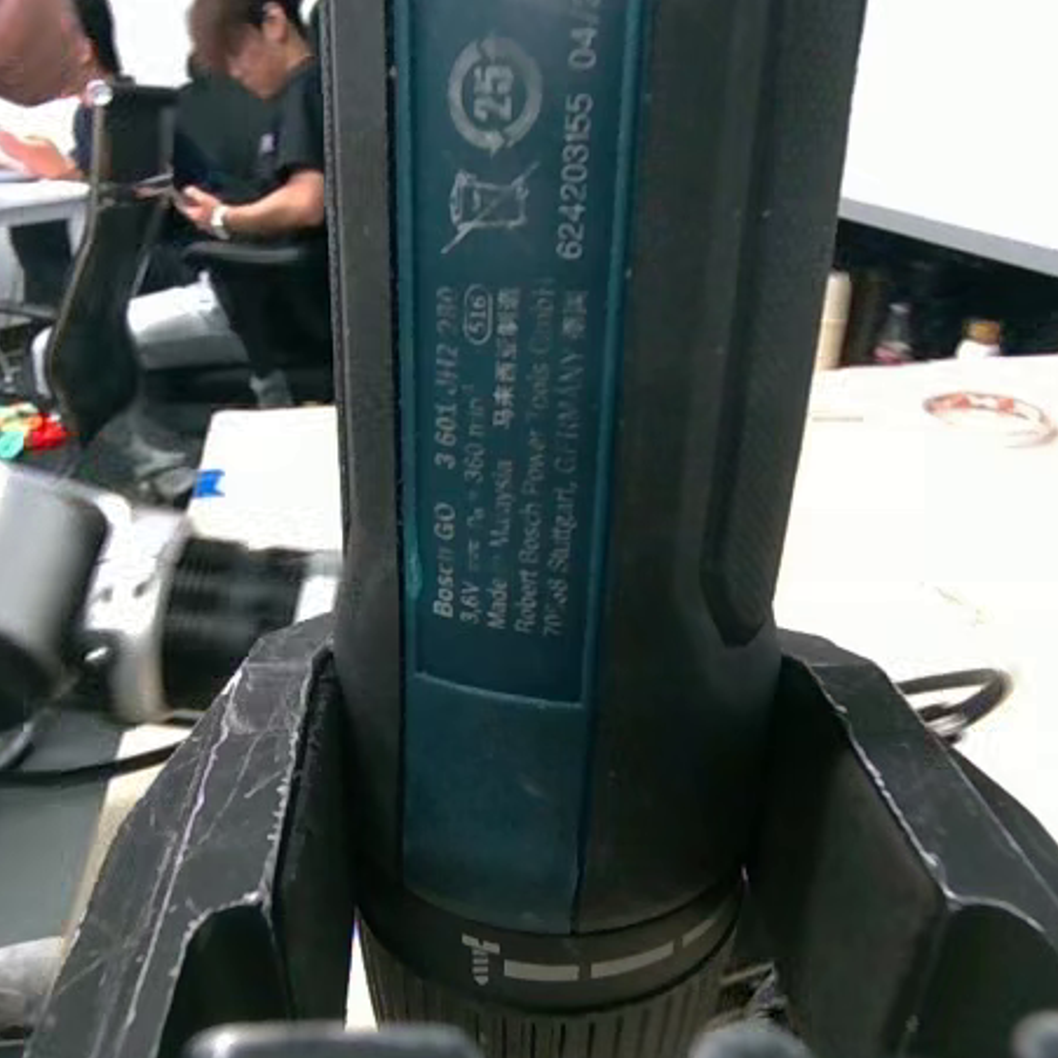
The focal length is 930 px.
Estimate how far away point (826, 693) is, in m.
0.072
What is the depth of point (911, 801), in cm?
6.2
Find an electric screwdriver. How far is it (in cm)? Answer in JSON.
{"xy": [606, 167], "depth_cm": 5.6}
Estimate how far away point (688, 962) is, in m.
0.079
